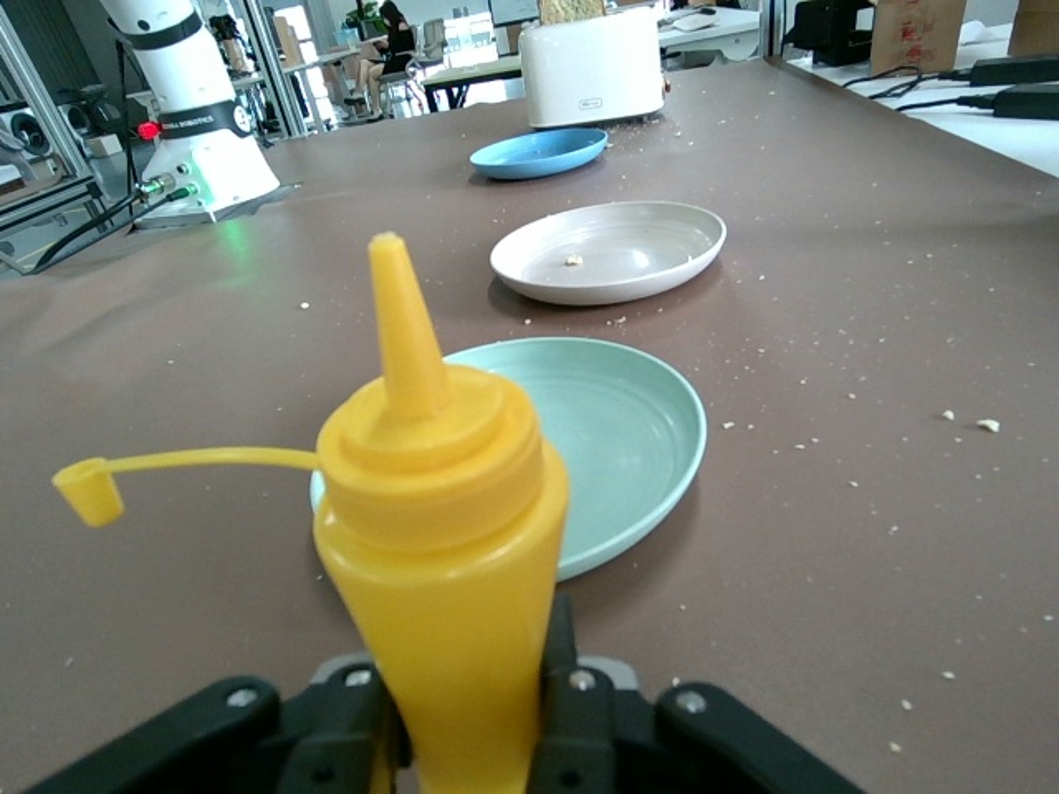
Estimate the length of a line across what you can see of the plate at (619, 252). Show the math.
True span ≈ 19.0 cm
Opposite edges: (495, 270), (726, 237)
Span in the image = √((726 - 495)² + (270 - 237)²) = 233 px
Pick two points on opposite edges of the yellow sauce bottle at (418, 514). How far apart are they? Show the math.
True span ≈ 3.5 cm
Opposite edges: (322, 502), (560, 533)
Span in the image = √((560 - 322)² + (533 - 502)²) = 240 px
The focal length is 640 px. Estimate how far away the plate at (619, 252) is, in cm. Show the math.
Distance from the camera = focal length × true span / span in the image = 640 × 19.0 / 233 = 52.2 cm
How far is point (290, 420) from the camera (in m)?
0.43
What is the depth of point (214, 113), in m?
0.95
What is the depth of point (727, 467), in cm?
31.7
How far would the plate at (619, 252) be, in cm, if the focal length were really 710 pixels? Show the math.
Distance from the camera = focal length × true span / span in the image = 710 × 19.0 / 233 = 57.9 cm
